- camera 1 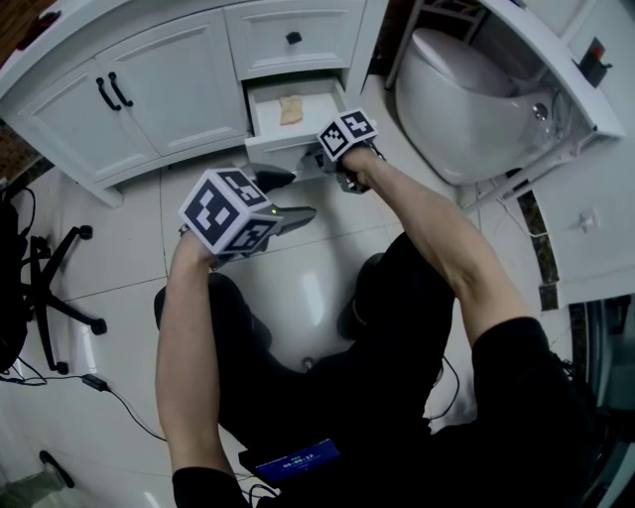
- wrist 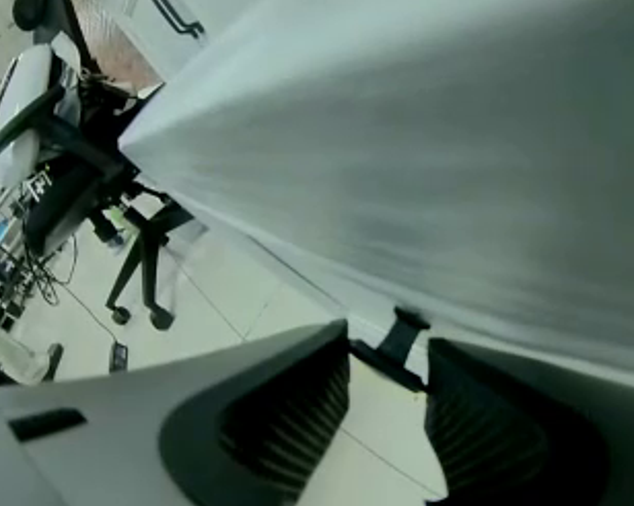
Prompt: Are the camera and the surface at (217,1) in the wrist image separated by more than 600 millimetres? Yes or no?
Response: No

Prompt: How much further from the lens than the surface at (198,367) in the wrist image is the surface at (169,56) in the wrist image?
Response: 452 millimetres

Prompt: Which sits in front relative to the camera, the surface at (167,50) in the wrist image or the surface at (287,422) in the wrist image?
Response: The surface at (287,422) in the wrist image

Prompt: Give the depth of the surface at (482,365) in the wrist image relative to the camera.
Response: 79 millimetres

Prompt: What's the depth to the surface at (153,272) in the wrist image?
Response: 1026 millimetres

